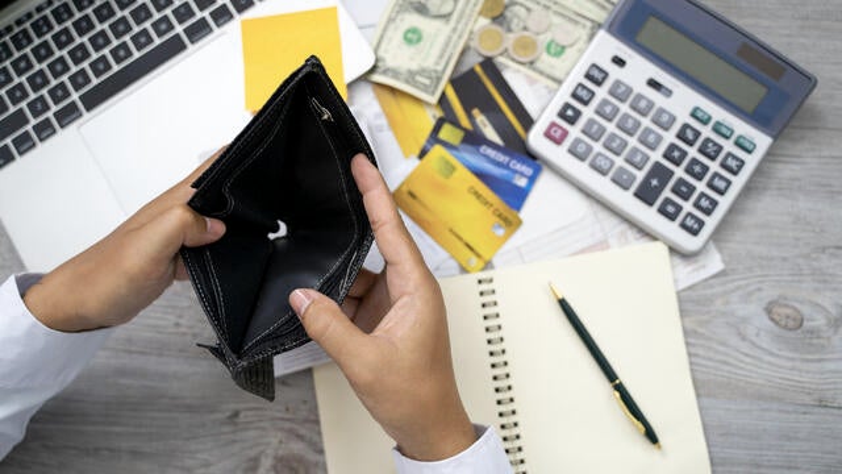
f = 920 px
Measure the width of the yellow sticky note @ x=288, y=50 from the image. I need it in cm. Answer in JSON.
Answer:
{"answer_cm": 7.6}
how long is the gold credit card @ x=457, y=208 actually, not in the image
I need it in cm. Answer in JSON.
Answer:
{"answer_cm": 8.5}
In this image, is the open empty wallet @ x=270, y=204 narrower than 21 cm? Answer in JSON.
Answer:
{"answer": true}
